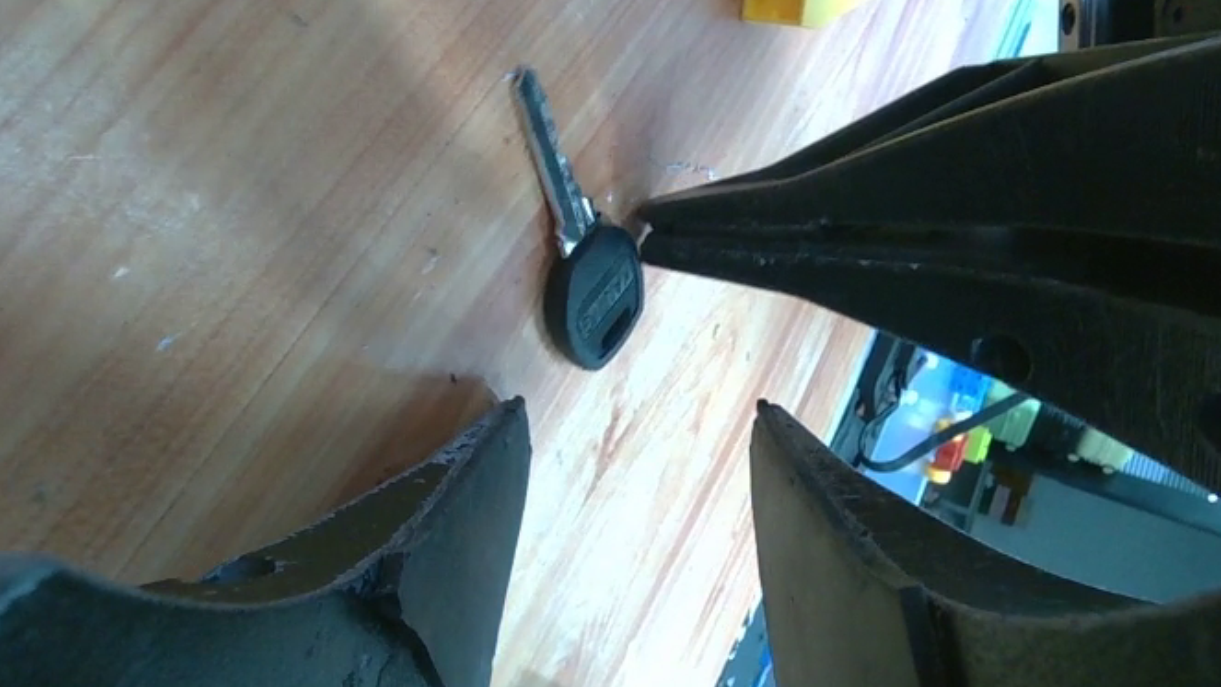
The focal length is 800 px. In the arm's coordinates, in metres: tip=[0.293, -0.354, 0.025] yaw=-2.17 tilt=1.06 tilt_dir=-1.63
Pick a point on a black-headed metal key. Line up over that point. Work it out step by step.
Black-headed metal key: at (595, 273)
Where the gripper would land: (545, 384)
Error right in the picture ≈ 0.009 m
Error up in the picture ≈ 0.022 m
Picture right, in the arm's axes = (cos(yaw), sin(yaw)) = (cos(-2.17), sin(-2.17)) = (-0.564, -0.826)
Picture up, in the arm's axes = (-sin(yaw), cos(yaw)) = (0.826, -0.564)
Move = error right * picture right + error up * picture up = 0.009 * (-0.564, -0.826) + 0.022 * (0.826, -0.564) = (0.013, -0.020) m
Goal = tip + move = (0.293, -0.354) + (0.013, -0.020) = (0.306, -0.374) m
Distance to move = sqrt(0.013^2 + (-0.020)^2) = 0.024 m
Lined up already (within 0.02 m)? 0.024 >= 0.02, so no
